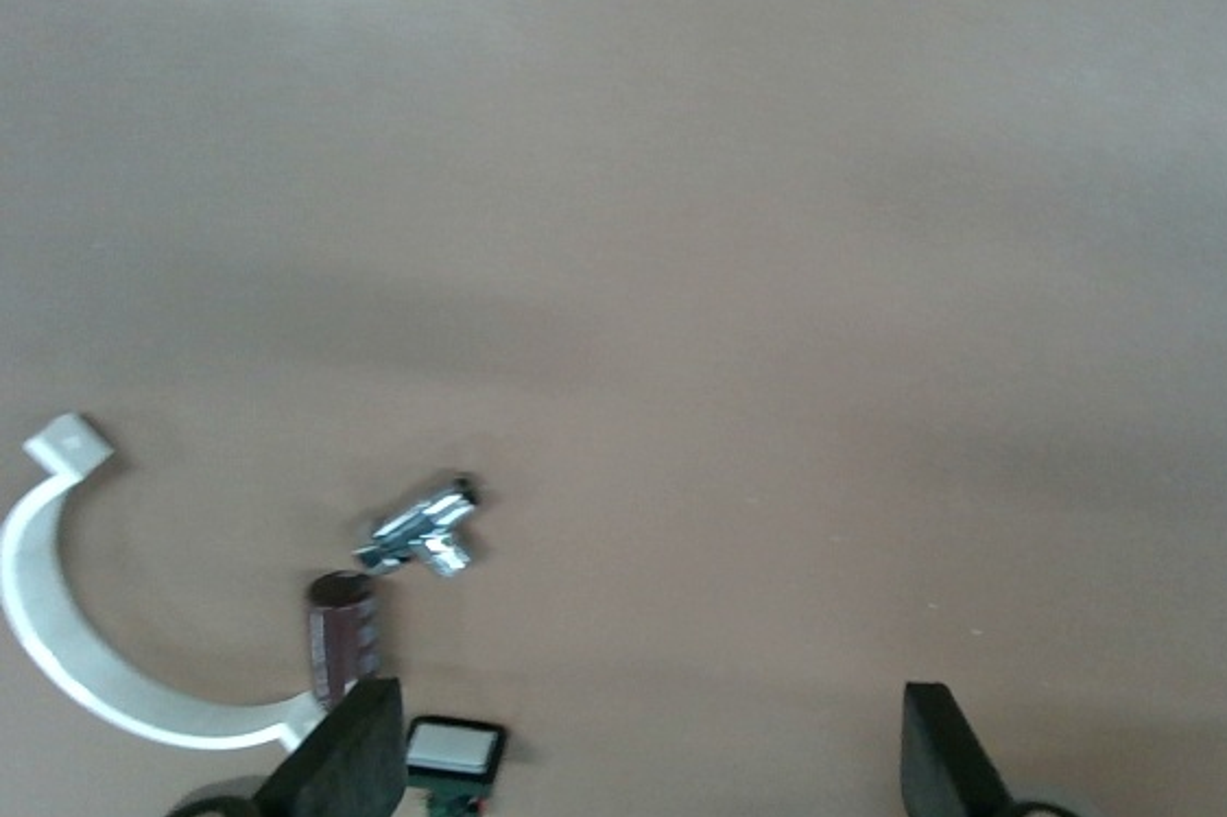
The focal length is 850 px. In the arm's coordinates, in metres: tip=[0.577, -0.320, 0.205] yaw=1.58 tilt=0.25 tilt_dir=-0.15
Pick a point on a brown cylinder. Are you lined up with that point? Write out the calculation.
Brown cylinder: at (341, 628)
Going straight down, the gripper lands at: (699, 391)
Error right in the picture ≈ -0.167 m
Error up in the picture ≈ -0.108 m
Picture right, in the arm's axes = (cos(yaw), sin(yaw)) = (cos(1.58), sin(1.58)) = (-0.009, 1.000)
Picture up, in the arm's axes = (-sin(yaw), cos(yaw)) = (-1.000, -0.009)
Move = error right * picture right + error up * picture up = -0.167 * (-0.009, 1.000) + (-0.108) * (-1.000, -0.009) = (0.110, -0.166) m
Goal = tip + move = (0.577, -0.320) + (0.110, -0.166) = (0.687, -0.486) m
Length of the move = sqrt(0.110^2 + (-0.166)^2) = 0.199 m
Lined up (within 0.02 m)? 0.199 >= 0.02, so no
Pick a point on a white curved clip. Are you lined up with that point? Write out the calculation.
White curved clip: at (51, 628)
Going straight down, the gripper lands at: (699, 391)
Error right in the picture ≈ -0.320 m
Error up in the picture ≈ -0.118 m
Picture right, in the arm's axes = (cos(yaw), sin(yaw)) = (cos(1.58), sin(1.58)) = (-0.009, 1.000)
Picture up, in the arm's axes = (-sin(yaw), cos(yaw)) = (-1.000, -0.009)
Move = error right * picture right + error up * picture up = -0.320 * (-0.009, 1.000) + (-0.118) * (-1.000, -0.009) = (0.121, -0.319) m
Goal = tip + move = (0.577, -0.320) + (0.121, -0.319) = (0.698, -0.639) m
Length of the move = sqrt(0.121^2 + (-0.319)^2) = 0.341 m
Lined up (within 0.02 m)? 0.341 >= 0.02, so no
